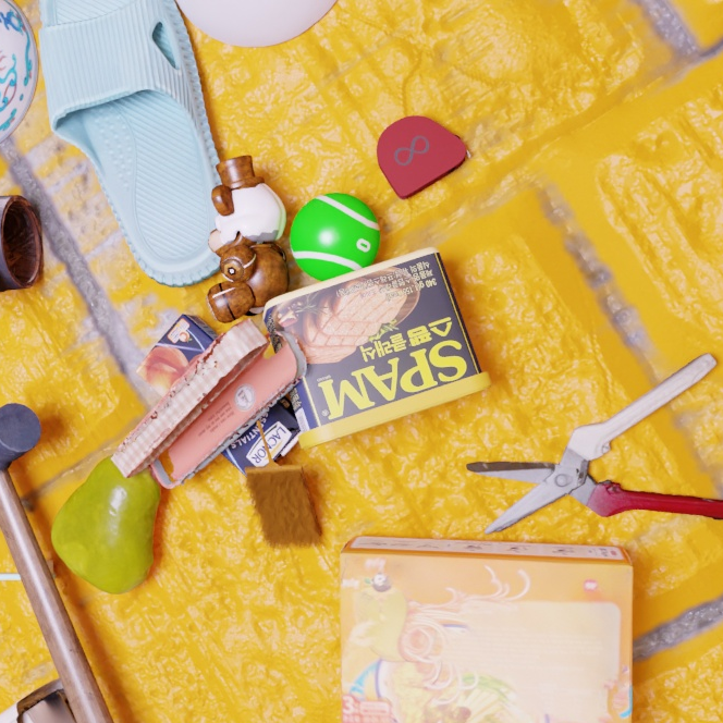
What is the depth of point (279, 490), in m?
0.73
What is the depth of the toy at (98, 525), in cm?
79.7
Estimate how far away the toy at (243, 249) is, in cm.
73.3
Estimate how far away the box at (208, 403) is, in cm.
71.0
